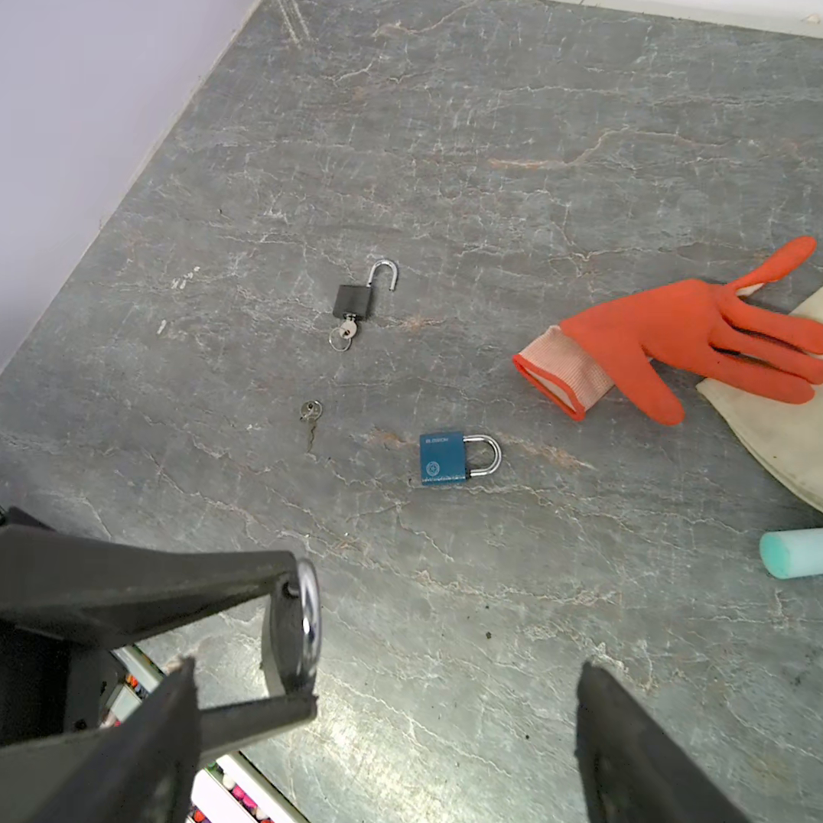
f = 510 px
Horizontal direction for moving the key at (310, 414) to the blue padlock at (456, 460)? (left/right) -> right
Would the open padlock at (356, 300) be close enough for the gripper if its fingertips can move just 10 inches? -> no
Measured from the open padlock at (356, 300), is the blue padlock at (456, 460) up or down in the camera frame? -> down
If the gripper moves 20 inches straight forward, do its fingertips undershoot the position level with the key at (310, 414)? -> no
